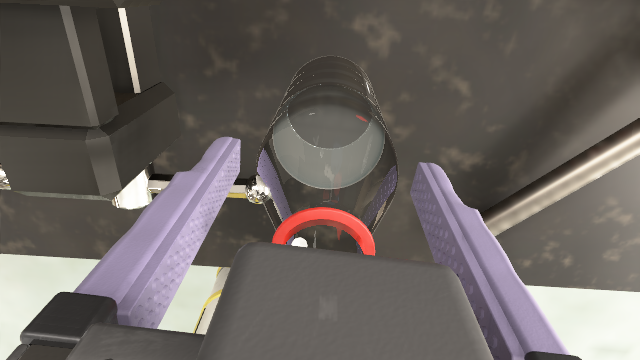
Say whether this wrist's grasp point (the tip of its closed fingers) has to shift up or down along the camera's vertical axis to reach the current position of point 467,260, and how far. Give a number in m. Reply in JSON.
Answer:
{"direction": "down", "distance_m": 0.030}

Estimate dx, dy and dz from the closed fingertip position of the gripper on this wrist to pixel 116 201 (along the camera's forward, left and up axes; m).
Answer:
(0.037, 0.119, -0.018)

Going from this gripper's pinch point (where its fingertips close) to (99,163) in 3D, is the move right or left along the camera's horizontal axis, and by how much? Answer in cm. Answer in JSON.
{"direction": "left", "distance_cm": 9.4}

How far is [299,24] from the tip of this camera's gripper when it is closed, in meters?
0.133

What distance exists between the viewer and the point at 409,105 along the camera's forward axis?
275 millimetres

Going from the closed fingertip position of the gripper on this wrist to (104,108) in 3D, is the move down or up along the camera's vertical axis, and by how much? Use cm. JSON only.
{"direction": "up", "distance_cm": 2.2}

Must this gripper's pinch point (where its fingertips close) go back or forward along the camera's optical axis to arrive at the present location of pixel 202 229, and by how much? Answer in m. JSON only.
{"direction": "back", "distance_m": 0.049}

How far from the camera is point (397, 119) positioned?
28.1 centimetres

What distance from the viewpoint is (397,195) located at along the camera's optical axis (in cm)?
31.3

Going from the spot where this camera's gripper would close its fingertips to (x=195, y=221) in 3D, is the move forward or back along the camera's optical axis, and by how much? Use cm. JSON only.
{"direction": "back", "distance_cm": 5.6}

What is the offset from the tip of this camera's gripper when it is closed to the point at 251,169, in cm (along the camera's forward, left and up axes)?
(13.8, 6.2, 0.3)

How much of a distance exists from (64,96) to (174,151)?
170 mm

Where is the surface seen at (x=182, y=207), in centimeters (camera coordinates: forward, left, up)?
(11.0, 4.2, -0.8)

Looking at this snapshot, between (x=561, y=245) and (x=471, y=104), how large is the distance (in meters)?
0.168

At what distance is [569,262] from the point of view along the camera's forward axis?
339 millimetres

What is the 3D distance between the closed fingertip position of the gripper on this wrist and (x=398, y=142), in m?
0.137

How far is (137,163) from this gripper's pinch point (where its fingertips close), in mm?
89

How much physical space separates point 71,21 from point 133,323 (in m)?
0.105

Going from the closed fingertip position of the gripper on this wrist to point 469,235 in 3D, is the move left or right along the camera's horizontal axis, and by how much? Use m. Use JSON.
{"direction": "right", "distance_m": 0.044}

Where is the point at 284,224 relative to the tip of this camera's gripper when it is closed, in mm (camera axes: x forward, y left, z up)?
(-59, 14, -20)
